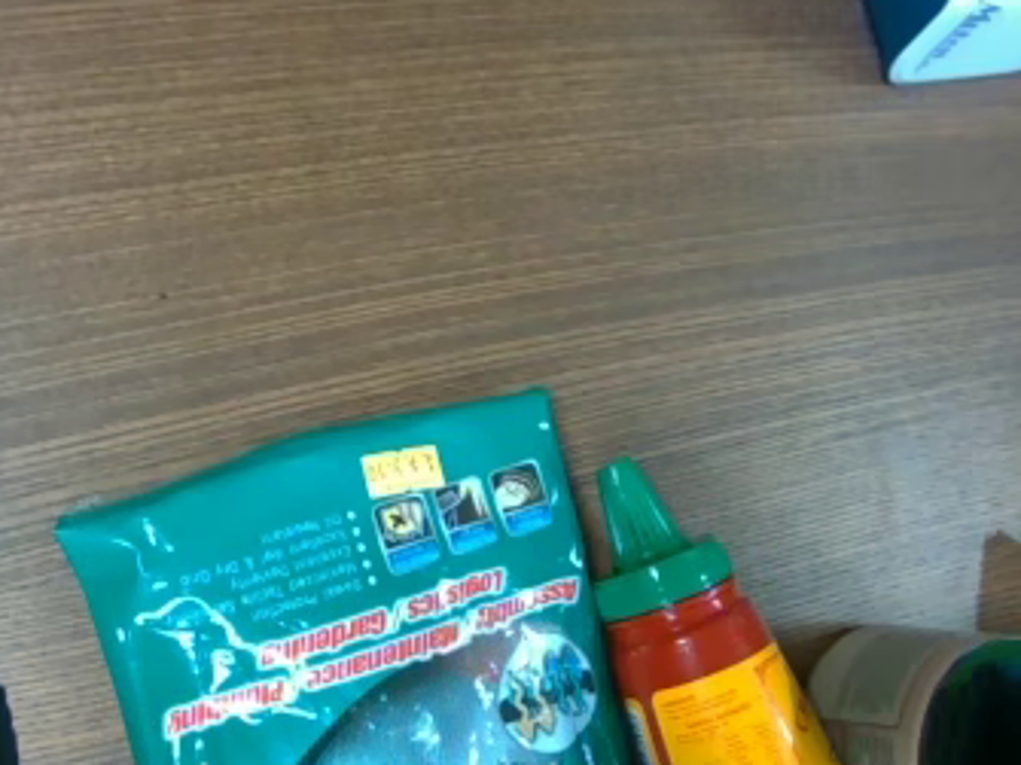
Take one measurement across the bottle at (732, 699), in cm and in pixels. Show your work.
True span ≈ 4.6 cm
Edges: (640, 748), (788, 670)
Span in pixels = √((788 - 640)² + (748 - 670)²) = 167 px
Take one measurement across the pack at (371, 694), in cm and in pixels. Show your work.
True span ≈ 12.6 cm
Edges: (136, 749), (599, 642)
Span in pixels = √((599 - 136)² + (749 - 642)²) = 475 px
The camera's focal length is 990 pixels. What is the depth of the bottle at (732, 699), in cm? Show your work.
Distance from the camera = focal length · true span / span in pixels = 990 · 4.6 / 167 = 27.3 cm
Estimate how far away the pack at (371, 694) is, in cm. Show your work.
Distance from the camera = focal length · true span / span in pixels = 990 · 12.6 / 475 = 26.3 cm
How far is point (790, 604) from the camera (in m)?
0.323
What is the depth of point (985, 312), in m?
0.368
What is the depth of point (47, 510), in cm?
26.5
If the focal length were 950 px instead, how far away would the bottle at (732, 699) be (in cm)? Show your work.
Distance from the camera = focal length · true span / span in pixels = 950 · 4.6 / 167 = 26.2 cm
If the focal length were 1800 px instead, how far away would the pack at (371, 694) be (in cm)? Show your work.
Distance from the camera = focal length · true span / span in pixels = 1800 · 12.6 / 475 = 47.7 cm
